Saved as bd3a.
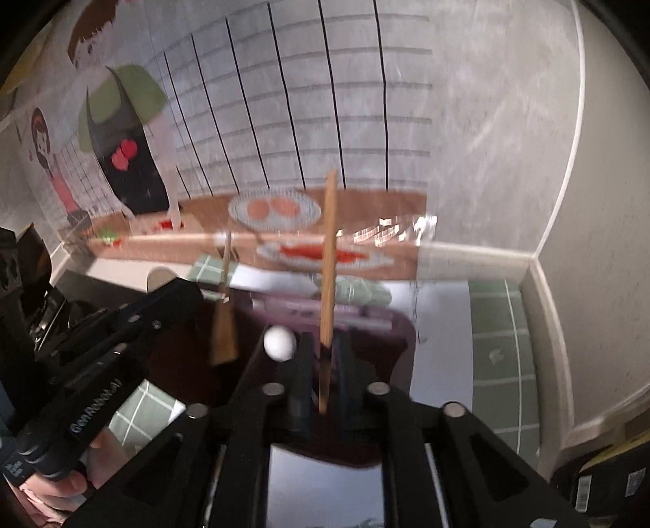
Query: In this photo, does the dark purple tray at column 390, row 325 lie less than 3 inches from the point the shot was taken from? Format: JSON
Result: {"estimate": false}
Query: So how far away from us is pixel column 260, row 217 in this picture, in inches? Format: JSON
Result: {"estimate_in": 11.3}
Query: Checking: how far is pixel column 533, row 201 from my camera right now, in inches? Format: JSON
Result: {"estimate_in": 6.9}
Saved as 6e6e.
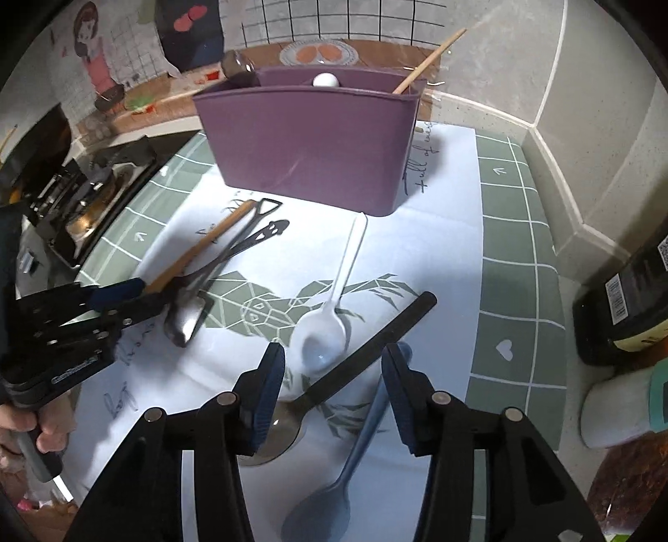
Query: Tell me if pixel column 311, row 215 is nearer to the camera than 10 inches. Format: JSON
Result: {"estimate": true}
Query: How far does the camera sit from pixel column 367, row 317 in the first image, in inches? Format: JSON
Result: {"estimate_in": 5.9}
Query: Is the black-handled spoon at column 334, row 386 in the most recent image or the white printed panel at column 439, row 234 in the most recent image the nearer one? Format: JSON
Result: {"estimate": "black-handled spoon"}
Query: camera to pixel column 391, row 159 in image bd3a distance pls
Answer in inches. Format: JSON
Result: {"estimate_in": 7.8}
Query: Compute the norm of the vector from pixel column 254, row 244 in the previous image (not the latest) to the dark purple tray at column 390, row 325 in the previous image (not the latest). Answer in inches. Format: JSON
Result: {"estimate_in": 8.7}
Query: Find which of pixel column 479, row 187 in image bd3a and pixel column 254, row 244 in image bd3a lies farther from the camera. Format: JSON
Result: {"estimate": "pixel column 254, row 244 in image bd3a"}
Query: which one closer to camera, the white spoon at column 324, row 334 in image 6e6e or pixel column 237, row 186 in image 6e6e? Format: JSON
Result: {"estimate": "white spoon at column 324, row 334 in image 6e6e"}
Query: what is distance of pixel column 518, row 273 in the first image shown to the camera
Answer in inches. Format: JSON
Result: {"estimate_in": 8.9}
